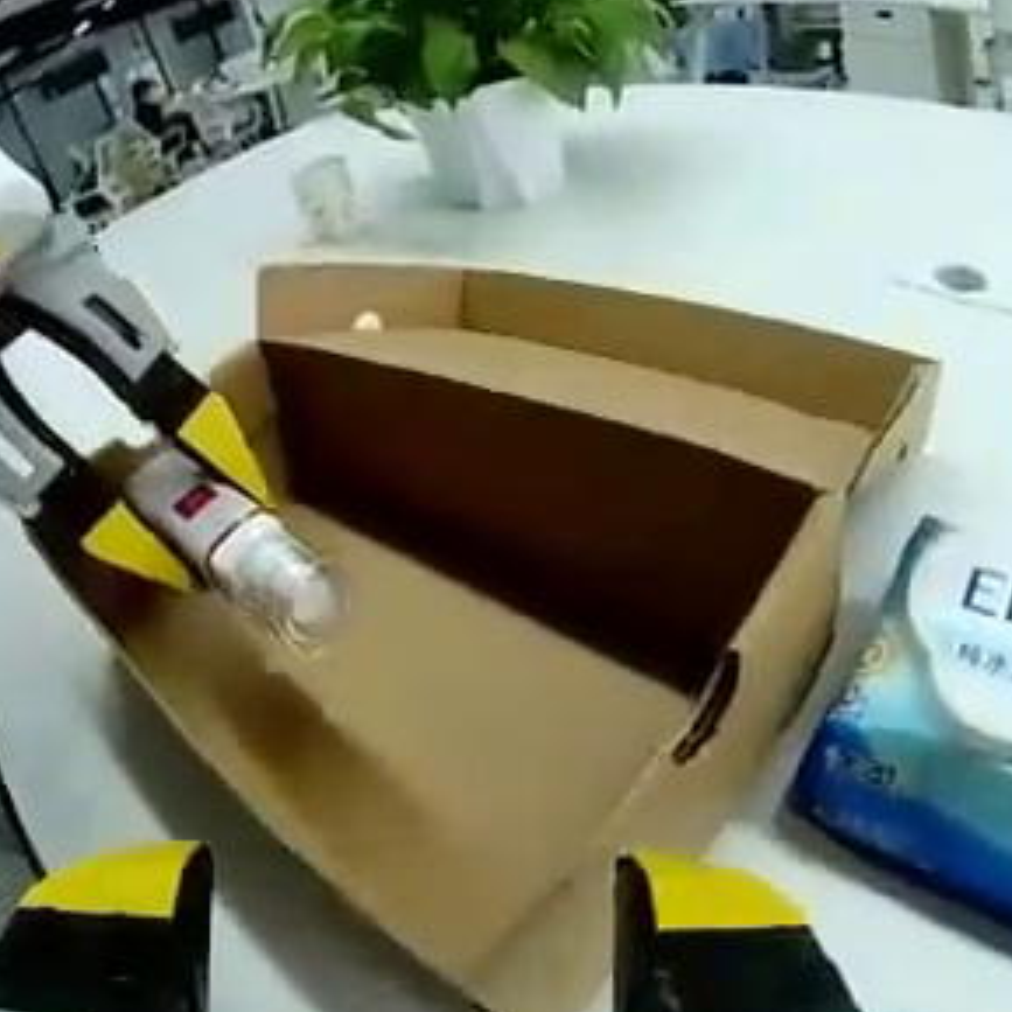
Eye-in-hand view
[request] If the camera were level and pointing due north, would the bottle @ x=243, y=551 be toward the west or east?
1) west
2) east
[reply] 1) west
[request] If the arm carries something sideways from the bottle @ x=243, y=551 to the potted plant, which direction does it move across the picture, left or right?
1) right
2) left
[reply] 1) right
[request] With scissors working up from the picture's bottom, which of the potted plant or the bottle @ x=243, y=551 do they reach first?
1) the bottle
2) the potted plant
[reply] 1) the bottle
